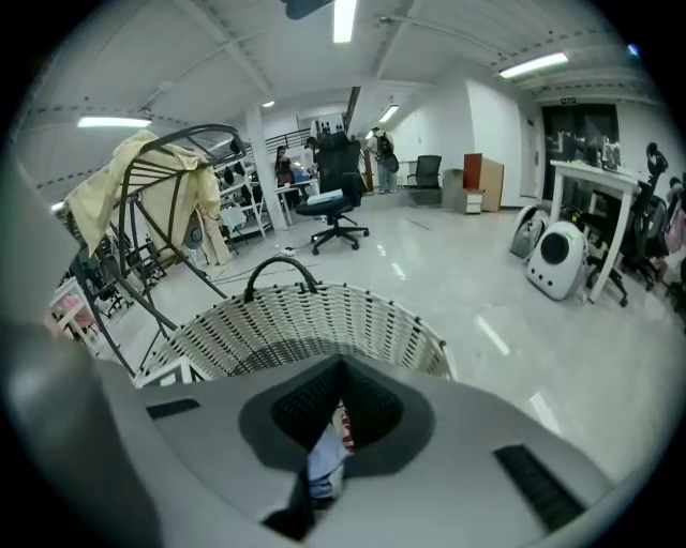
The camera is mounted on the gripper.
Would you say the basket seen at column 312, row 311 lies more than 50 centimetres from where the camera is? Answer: No.
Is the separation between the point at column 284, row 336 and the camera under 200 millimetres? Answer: No.
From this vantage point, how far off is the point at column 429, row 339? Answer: Around 16.1 centimetres.
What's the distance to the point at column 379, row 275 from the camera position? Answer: Around 102.6 centimetres.
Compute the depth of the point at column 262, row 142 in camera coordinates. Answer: Around 237.2 centimetres.
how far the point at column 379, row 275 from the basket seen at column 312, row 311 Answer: Around 79.0 centimetres.
